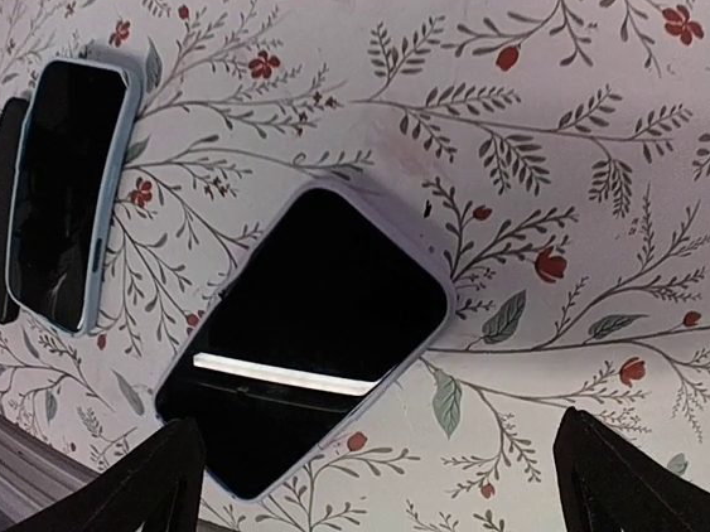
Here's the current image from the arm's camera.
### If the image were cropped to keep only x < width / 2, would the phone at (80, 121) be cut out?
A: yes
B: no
B

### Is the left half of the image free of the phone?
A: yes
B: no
B

